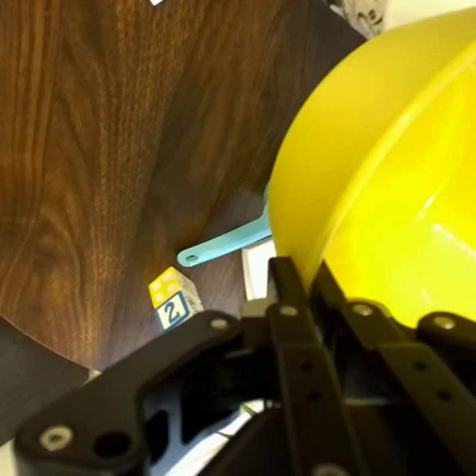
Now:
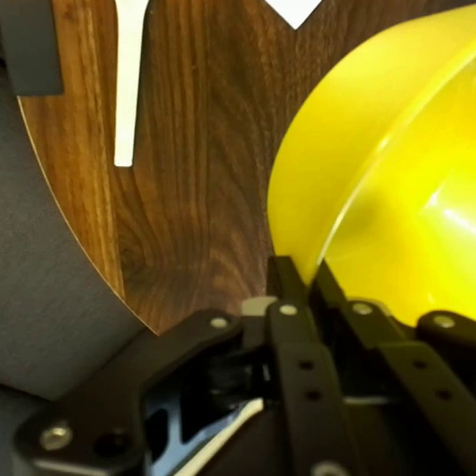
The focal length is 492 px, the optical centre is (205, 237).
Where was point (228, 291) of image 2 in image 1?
[55, 253]
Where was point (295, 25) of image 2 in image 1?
[154, 1]
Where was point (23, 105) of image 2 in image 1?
out of view
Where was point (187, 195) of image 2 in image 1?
[23, 144]
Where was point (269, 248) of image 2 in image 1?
[103, 217]
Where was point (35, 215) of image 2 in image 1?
out of view
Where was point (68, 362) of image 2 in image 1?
out of view
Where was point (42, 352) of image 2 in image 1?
out of view
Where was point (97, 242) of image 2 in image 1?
out of view
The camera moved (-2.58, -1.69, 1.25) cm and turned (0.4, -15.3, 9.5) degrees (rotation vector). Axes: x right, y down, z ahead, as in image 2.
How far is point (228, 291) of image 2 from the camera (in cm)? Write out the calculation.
Same point in image 1: (55, 253)
Lens distortion: small
With the camera's turn undone = (55, 253) rotated by (-0.4, 15.3, -9.5) degrees = (195, 269)
Shift in x = 195 − 228 = -33 px
Pixels from centre = 195 − 205 = -10 px
Depth = (focal length × move right − pixels from centre × move ahead) ÷ shift = (492 × (-2.58) − (-10) × 1.25) ÷ (-33) = (-1269.36 − (-12.5)) ÷ (-33) = -1256.86 ÷ (-33) = 38.1 cm
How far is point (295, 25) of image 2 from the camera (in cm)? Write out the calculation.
Same point in image 1: (154, 1)
Lens distortion: small
With the camera's turn undone = (154, 1) rotated by (-0.4, 15.3, -9.5) degrees = (247, 6)
Shift in x = 247 − 295 = -48 px
Pixels from centre = 247 − 205 = 42 px
Depth = (focal length × move right − pixels from centre × move ahead) ÷ shift = (492 × (-2.58) − 42 × 1.25) ÷ (-48) = (-1269.36 − 52.5) ÷ (-48) = -1321.86 ÷ (-48) = 27.5 cm
